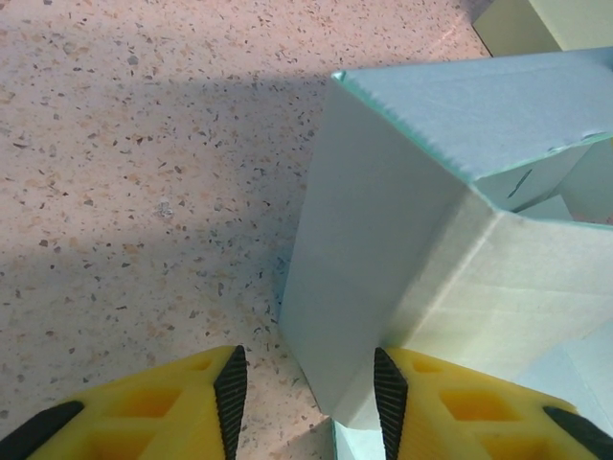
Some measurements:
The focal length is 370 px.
Operator: Is the paper box at (418, 256) on the gripper's right or left side?
Robot: right
